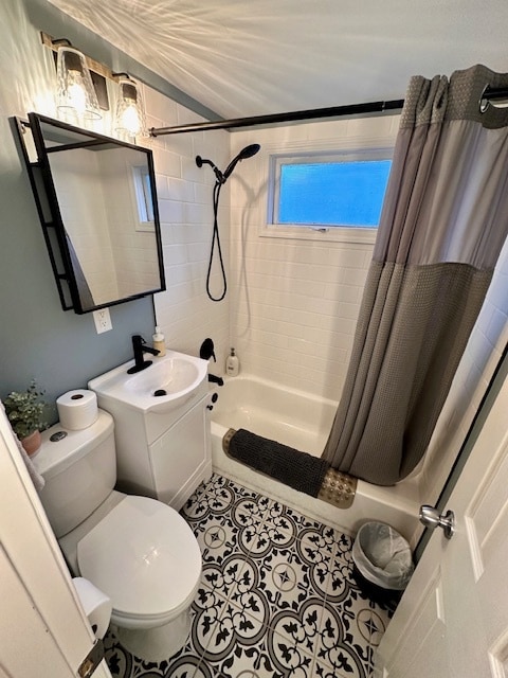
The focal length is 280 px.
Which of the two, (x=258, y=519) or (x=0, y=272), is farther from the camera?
(x=258, y=519)

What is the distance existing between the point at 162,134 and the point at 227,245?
2.93 feet

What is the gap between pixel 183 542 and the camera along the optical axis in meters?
1.11

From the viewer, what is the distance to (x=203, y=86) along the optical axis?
137 centimetres

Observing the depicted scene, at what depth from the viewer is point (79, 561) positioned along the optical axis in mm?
1021

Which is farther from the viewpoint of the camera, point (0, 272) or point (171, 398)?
point (171, 398)

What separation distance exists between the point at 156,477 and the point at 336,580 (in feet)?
3.31

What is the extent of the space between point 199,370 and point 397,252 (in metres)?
1.06

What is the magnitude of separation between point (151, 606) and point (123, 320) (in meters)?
1.12

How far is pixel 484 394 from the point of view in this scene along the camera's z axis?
103 centimetres

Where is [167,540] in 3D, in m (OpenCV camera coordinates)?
(-0.34, 0.80, 1.11)

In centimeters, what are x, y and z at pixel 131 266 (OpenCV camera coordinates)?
(-60, -35, 136)

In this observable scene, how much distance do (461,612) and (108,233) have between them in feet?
5.25

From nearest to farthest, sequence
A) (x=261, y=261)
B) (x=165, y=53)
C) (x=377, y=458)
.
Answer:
(x=165, y=53), (x=377, y=458), (x=261, y=261)

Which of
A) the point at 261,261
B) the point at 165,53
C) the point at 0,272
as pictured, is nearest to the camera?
the point at 0,272

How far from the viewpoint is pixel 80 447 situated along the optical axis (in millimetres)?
1045

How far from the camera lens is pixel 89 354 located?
49.2 inches

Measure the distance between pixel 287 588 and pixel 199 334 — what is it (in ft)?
4.93

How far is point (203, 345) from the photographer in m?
2.07

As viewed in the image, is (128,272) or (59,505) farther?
(128,272)

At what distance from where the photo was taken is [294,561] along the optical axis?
1429mm

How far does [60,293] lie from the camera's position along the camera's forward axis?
3.51 ft

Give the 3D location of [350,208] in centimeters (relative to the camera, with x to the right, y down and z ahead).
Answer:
(63, -85, 181)
